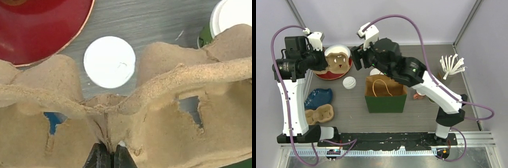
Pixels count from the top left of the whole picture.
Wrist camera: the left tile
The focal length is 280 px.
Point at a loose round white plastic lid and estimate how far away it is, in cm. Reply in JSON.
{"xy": [110, 62], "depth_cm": 48.4}
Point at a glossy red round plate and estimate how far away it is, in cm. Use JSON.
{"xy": [53, 21], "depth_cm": 50.2}
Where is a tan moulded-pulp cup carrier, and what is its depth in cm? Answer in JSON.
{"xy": [223, 113], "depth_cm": 17.2}
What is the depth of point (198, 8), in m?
0.518
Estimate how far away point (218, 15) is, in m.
0.403
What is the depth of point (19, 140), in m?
0.158
